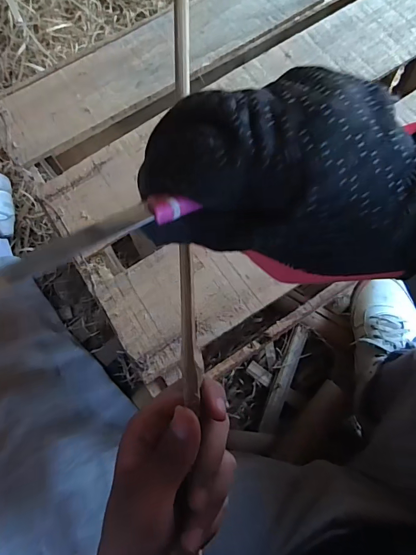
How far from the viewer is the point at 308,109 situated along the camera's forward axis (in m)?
0.14

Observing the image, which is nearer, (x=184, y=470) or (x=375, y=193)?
(x=375, y=193)

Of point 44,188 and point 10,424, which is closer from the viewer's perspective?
point 44,188

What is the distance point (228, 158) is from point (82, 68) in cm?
33.9

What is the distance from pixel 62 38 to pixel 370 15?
22.20 inches

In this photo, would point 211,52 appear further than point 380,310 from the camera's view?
No

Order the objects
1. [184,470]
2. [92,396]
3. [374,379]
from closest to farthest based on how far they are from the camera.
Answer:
[184,470], [374,379], [92,396]

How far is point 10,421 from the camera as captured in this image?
476 millimetres

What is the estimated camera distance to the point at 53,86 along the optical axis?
0.38 metres

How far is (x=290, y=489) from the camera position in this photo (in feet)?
1.49

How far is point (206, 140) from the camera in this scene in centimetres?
14.1

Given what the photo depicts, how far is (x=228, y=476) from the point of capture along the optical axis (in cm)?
25.5

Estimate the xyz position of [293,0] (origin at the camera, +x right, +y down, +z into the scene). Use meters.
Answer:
(0.094, -0.306, 0.405)

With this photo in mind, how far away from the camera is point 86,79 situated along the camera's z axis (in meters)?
0.38

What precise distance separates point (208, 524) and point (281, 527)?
0.23 metres

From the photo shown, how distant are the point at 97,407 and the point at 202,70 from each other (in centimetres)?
49.0

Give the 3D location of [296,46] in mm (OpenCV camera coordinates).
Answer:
(90, -240, 382)

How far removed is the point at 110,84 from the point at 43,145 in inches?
3.83

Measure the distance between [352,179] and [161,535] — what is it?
0.22 m

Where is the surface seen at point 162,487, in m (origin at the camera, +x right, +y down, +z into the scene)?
(-0.027, 0.123, 0.228)

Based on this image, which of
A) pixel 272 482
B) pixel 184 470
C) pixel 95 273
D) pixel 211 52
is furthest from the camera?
pixel 272 482

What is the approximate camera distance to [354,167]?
0.14 metres

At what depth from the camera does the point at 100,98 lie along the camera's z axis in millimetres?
376
